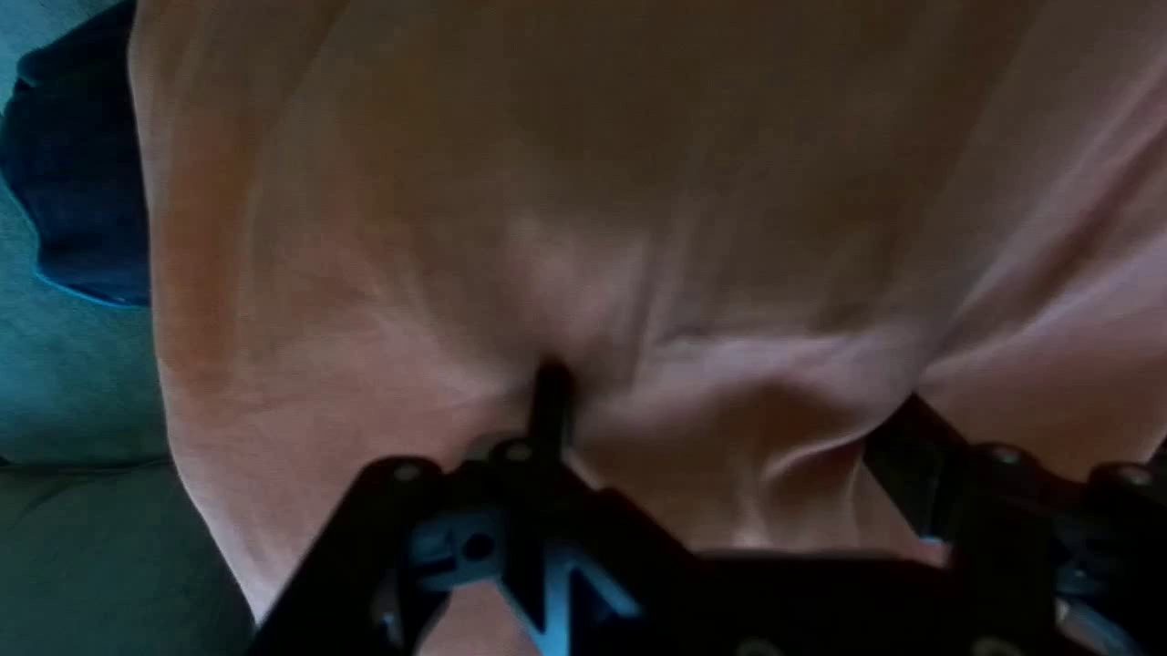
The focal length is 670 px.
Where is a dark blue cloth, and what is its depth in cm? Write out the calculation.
Position in the image: (70, 160)
Edge pixels: (63, 37), (80, 294)
Size in the image = sqrt((80 - 63)**2 + (294 - 37)**2) = 258 px
Real size ~ 13.2 cm
Depth = focal length * real size / size in the image = 670 * 13.2 / 258 = 34.3 cm
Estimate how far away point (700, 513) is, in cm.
16.4
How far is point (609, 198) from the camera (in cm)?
13.9
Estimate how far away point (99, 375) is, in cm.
71.7
